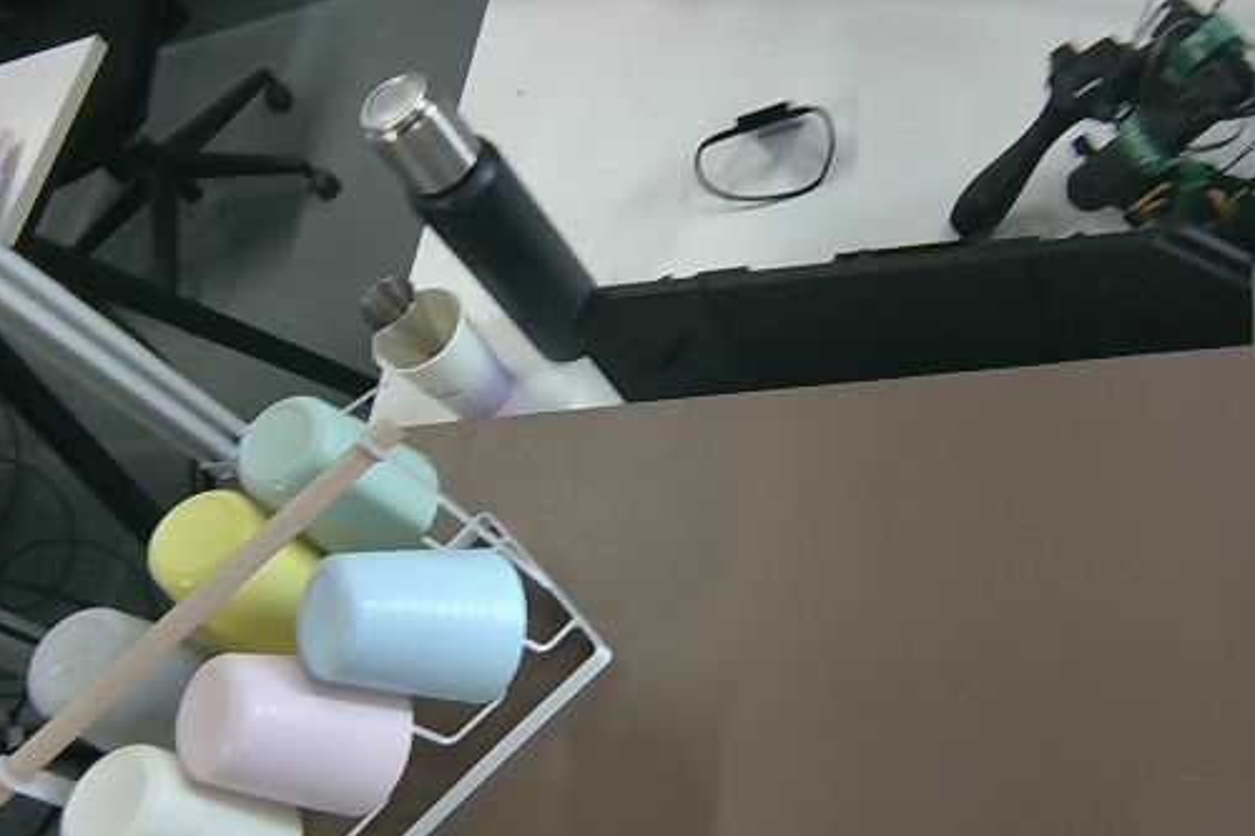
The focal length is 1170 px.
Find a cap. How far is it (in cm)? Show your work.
Location: (410, 129)
Opposite edges: (378, 89), (457, 180)
Apparent span = sqrt((457 - 378)^2 + (180 - 89)^2) = 121 px
True span: about 7.4 cm
Depth = focal length * true span / apparent span = 1170 * 7.4 / 121 = 71.6 cm
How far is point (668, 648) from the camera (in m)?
0.63
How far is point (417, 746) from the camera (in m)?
0.65
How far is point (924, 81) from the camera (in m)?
0.91
